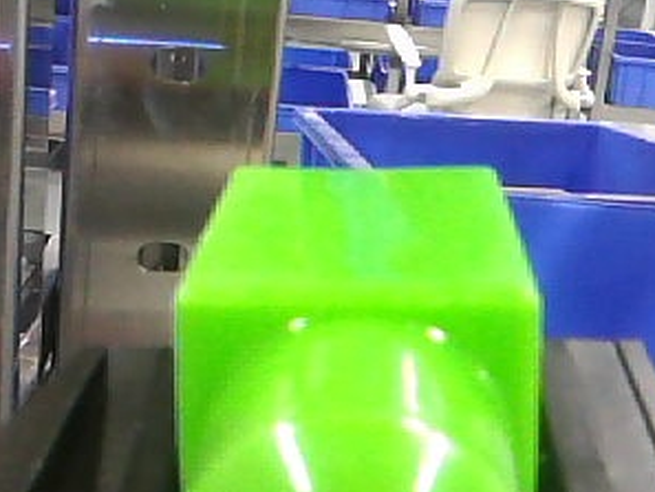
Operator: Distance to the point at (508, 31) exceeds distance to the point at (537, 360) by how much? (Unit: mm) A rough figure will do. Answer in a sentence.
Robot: The distance from the camera to the point at (508, 31) exceeds that to the point at (537, 360) by 2487 mm.
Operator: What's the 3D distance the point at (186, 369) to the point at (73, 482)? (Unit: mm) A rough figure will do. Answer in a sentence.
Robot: Taking depth into account, the point at (186, 369) and the point at (73, 482) are 15 mm apart.
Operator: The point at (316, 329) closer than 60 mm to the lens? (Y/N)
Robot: N
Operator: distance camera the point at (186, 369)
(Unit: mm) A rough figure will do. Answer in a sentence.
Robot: The range from the camera to the point at (186, 369) is 97 mm.
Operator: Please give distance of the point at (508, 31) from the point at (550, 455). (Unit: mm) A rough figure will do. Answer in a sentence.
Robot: The distance from the point at (508, 31) to the point at (550, 455) is 2575 mm.
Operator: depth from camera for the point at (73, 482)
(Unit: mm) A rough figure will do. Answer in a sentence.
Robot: The distance from the camera to the point at (73, 482) is 102 mm.
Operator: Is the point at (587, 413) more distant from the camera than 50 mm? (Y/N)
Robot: Y
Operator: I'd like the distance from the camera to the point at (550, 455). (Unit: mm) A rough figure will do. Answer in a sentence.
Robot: The distance from the camera to the point at (550, 455) is 99 mm.
